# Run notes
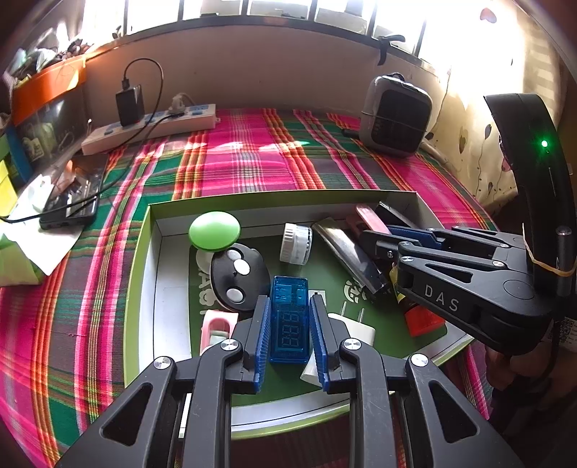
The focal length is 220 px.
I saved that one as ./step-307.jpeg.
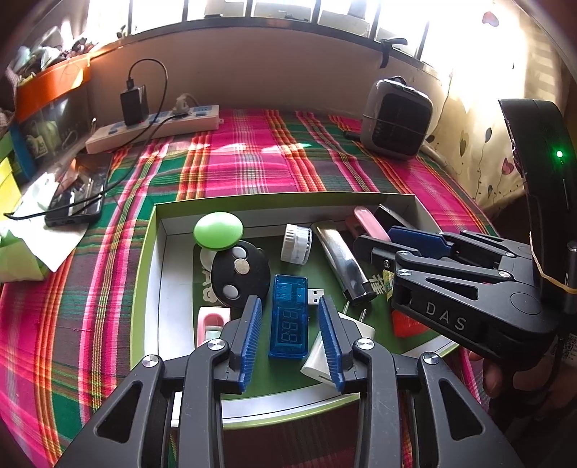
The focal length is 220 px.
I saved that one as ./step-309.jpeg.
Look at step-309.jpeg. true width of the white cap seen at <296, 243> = 2.0 cm
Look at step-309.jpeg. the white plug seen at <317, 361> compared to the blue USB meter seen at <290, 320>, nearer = The white plug
